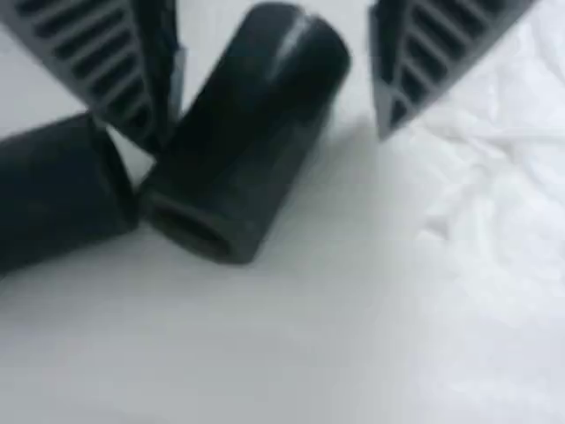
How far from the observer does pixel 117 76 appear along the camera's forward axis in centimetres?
9.2

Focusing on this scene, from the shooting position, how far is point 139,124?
0.350 feet

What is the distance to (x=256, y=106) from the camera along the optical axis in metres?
0.112
